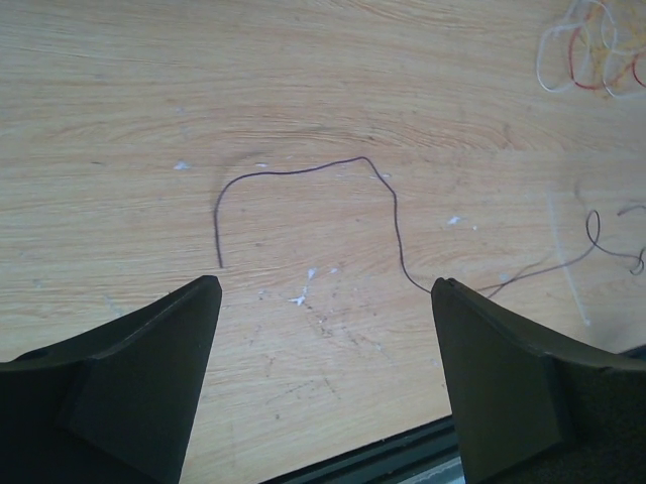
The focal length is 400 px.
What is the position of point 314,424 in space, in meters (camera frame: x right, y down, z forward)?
(-0.010, 0.189, 0.411)

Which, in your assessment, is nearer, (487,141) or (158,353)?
(158,353)

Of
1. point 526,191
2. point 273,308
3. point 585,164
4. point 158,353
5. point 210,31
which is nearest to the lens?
point 158,353

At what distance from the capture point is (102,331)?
0.091 metres

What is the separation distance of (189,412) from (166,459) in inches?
0.66

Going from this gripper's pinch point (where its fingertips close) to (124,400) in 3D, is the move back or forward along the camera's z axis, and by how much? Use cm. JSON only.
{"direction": "back", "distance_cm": 6.9}

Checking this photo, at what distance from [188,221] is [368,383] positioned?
259mm

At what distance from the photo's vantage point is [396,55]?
0.390m

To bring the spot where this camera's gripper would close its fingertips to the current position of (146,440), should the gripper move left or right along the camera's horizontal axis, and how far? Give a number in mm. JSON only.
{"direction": "left", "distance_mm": 35}

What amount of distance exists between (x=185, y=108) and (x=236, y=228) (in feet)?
0.348

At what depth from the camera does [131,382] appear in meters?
0.084

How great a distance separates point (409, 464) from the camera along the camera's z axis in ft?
1.551

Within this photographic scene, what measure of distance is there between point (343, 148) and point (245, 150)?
0.314ft

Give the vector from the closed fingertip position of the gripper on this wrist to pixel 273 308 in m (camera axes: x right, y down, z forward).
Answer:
(-0.041, 0.043, 0.223)

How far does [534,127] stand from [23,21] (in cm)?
51.5

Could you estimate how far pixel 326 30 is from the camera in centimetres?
35.6

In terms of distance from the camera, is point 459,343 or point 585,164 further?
point 585,164

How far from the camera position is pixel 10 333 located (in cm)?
28.6

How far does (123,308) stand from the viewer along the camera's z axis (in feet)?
1.039

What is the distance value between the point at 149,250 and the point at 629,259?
2.270ft

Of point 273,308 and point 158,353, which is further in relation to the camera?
point 273,308

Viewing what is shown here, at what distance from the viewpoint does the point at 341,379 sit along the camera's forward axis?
1.370ft

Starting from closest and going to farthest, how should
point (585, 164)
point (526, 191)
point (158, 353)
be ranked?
point (158, 353) → point (526, 191) → point (585, 164)

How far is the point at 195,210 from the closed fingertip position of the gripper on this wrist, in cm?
21.1

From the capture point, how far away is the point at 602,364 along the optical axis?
0.216 ft

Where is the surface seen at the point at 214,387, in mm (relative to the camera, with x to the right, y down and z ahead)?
(-100, 132, 359)

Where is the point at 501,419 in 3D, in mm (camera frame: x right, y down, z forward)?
(41, 41, 90)
